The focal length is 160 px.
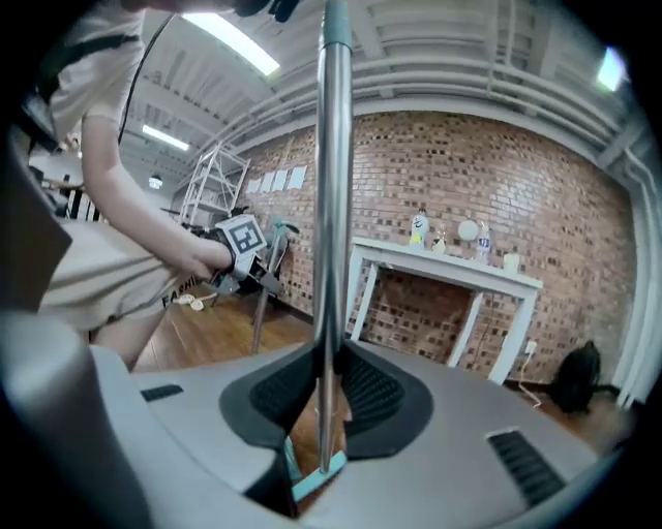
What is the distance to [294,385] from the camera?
0.075 meters

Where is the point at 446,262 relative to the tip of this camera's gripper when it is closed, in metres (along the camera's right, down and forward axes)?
(0.425, -0.050, 0.381)

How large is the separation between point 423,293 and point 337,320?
115.5 cm

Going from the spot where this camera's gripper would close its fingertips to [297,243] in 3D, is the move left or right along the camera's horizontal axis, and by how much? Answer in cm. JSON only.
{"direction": "left", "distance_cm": 33.1}

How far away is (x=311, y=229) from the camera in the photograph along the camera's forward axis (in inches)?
59.28

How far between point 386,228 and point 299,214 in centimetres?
91.0

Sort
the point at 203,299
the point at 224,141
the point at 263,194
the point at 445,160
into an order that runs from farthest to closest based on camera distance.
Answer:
the point at 224,141, the point at 263,194, the point at 203,299, the point at 445,160

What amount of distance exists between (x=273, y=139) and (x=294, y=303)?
2.523 meters

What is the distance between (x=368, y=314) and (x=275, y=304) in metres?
1.003

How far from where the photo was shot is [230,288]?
276 millimetres

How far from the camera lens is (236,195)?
221.8cm

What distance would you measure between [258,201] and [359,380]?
2.328 meters

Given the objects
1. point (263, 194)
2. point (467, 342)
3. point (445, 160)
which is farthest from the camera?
point (263, 194)

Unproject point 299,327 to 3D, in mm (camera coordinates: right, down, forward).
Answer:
(-274, 574, 1304)

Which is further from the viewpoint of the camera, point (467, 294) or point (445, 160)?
point (445, 160)

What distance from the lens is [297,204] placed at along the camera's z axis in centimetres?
163.4

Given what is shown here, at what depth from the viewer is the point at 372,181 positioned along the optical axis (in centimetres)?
128.4

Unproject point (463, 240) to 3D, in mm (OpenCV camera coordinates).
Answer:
(971, -160, 926)

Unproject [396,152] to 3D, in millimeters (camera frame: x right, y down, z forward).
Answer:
(614, -1021, 1207)

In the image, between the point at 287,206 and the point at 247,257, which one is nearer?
the point at 247,257

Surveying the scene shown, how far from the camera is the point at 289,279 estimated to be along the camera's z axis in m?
1.566

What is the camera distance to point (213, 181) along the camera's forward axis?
1995 millimetres

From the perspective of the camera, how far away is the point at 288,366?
0.071 m

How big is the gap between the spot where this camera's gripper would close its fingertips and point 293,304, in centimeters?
150.4

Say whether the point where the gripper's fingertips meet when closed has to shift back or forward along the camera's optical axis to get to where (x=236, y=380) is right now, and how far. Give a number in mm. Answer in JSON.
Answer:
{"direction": "back", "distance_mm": 54}

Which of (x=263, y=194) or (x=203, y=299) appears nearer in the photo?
(x=203, y=299)

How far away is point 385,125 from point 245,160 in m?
2.264
